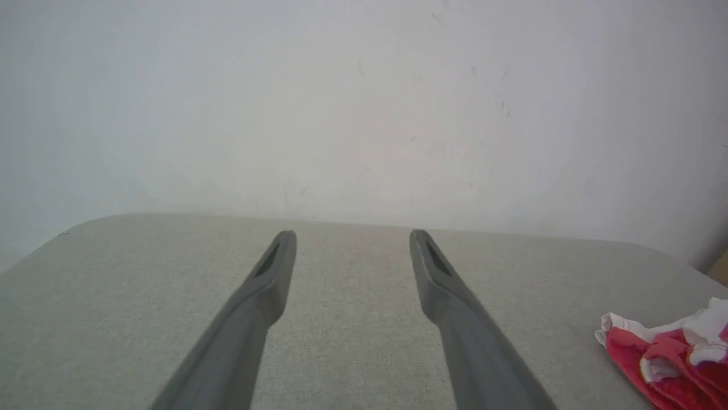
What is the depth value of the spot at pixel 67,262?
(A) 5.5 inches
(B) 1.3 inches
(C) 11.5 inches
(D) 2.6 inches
C
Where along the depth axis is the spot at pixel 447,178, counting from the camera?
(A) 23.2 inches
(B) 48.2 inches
A
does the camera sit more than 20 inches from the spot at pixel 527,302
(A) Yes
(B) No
B
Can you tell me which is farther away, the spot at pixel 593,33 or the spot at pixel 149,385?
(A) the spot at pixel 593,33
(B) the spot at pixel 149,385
A
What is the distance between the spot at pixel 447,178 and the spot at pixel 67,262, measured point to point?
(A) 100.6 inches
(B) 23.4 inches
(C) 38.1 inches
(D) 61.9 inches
B
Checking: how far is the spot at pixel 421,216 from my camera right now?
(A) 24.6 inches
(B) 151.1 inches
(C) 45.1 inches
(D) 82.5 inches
A
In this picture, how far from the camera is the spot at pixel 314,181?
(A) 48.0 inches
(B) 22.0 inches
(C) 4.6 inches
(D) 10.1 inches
B
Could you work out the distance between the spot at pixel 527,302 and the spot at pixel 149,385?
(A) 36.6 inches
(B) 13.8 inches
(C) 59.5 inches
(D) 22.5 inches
B
